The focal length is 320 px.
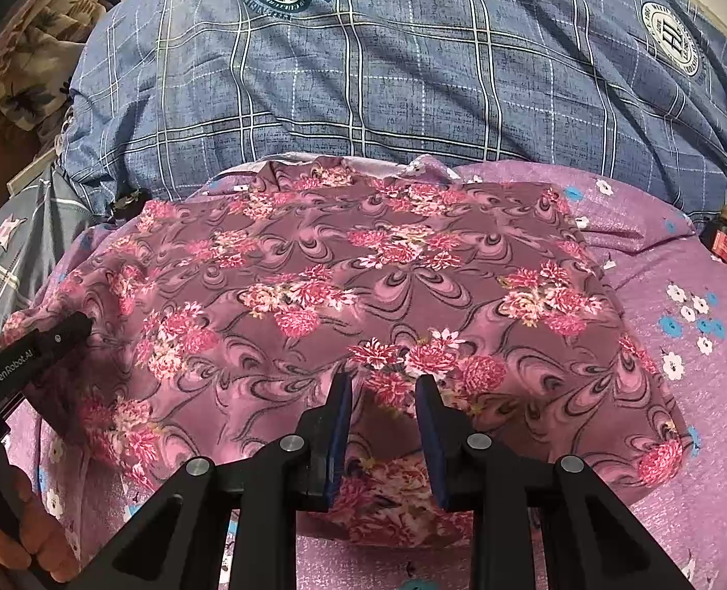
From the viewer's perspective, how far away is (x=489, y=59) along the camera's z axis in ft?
0.83

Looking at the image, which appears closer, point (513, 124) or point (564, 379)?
point (564, 379)

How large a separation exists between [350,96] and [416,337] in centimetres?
27.7

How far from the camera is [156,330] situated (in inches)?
6.72

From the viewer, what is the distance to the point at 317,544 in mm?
107

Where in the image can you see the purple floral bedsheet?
(705, 360)

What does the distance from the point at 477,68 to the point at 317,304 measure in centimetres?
30.1

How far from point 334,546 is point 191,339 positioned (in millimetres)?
134

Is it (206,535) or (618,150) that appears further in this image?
(618,150)

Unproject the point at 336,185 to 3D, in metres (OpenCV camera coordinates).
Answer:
(-0.027, -0.107, 0.296)

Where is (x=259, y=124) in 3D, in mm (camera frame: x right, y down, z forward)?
(-125, -203, 322)

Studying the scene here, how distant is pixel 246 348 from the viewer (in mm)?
159

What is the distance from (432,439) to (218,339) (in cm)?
12.9

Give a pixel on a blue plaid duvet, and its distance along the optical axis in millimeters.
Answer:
[398, 78], 282 millimeters

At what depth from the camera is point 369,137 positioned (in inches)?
12.43

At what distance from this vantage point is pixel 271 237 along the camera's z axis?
24.3 centimetres

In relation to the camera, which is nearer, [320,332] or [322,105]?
[320,332]

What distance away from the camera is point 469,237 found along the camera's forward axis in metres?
0.21

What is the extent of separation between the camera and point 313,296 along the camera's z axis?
0.597ft
